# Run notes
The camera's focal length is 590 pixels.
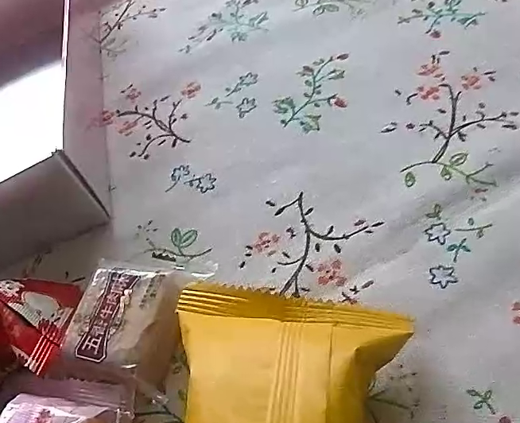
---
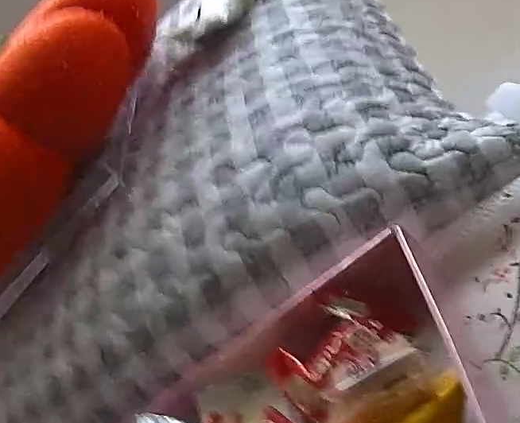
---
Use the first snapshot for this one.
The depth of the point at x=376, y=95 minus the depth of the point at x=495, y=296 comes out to 70 mm.
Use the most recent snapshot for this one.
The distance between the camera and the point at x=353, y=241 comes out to 291 mm.
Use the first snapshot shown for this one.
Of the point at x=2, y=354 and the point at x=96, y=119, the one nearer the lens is the point at x=2, y=354.
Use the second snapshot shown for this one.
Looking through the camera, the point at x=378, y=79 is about 369 mm away.
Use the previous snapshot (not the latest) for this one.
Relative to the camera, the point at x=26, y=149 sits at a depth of 296 mm.
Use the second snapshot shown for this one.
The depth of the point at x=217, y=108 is 416 mm.
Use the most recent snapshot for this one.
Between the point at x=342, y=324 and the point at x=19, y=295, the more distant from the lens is the point at x=19, y=295.
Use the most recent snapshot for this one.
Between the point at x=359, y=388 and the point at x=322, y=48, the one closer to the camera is the point at x=359, y=388.
